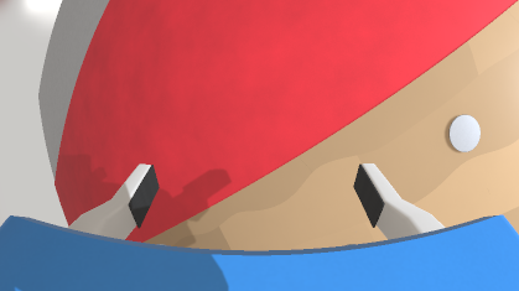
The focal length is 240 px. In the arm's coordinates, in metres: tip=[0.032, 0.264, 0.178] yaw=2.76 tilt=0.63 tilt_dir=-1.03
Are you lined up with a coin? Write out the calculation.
Coin: pixel (465, 133)
Spot straight below the gripper: (315, 148)
Gap right in the picture ≈ 0.103 m
Gap up in the picture ≈ 0.018 m
Picture right, in the arm's axes = (cos(yaw), sin(yaw)) = (cos(2.76), sin(2.76)) = (-0.928, 0.372)
Picture up, in the arm's axes = (-sin(yaw), cos(yaw)) = (-0.372, -0.928)
Move = gap right · picture right + gap up · picture up = 0.103 · (-0.928, 0.372) + 0.018 · (-0.372, -0.928) = (-0.102, 0.022) m
New position = tip + move = (0.032, 0.264) + (-0.102, 0.022) = (-0.070, 0.286) m
Length of the move = √((-0.102)² + 0.022²) = 0.104 m
Lined up (within 0.02 m)? 0.104 ≥ 0.02, so no
